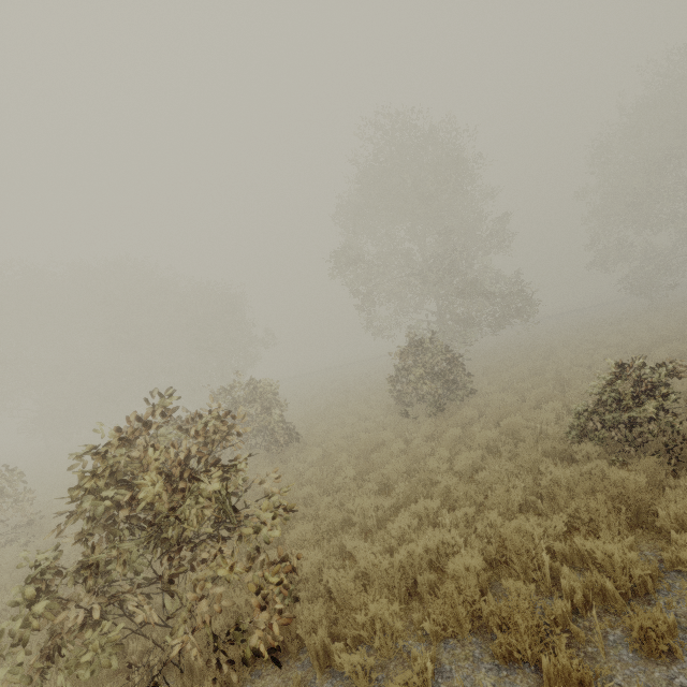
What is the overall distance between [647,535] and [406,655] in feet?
14.0

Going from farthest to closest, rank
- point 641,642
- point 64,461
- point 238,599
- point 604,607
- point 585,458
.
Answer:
point 64,461, point 585,458, point 238,599, point 604,607, point 641,642

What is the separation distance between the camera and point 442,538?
6.17 m

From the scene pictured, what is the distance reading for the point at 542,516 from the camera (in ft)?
21.1

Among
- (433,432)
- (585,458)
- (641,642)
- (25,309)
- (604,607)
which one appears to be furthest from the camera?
(25,309)

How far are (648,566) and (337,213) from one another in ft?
90.4

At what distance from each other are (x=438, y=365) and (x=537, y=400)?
365 cm

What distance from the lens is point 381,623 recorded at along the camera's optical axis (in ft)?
14.0

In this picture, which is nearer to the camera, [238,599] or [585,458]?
[238,599]

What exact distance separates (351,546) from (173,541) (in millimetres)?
3179

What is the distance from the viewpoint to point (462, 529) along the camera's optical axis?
614 cm

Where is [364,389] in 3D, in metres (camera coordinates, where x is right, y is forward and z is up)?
(1.45, 23.84, -3.17)

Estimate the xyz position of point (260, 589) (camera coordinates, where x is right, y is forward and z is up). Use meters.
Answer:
(-1.03, 4.27, -3.06)

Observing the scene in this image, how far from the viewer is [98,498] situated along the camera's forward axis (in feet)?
14.3

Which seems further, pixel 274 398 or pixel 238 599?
pixel 274 398

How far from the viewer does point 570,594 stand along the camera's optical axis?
4277 mm

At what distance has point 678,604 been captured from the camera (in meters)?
3.99

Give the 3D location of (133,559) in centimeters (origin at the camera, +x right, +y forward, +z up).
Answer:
(-265, 433, -273)

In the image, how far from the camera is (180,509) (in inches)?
168

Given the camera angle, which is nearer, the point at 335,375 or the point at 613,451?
the point at 613,451

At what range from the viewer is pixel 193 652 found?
3.66m
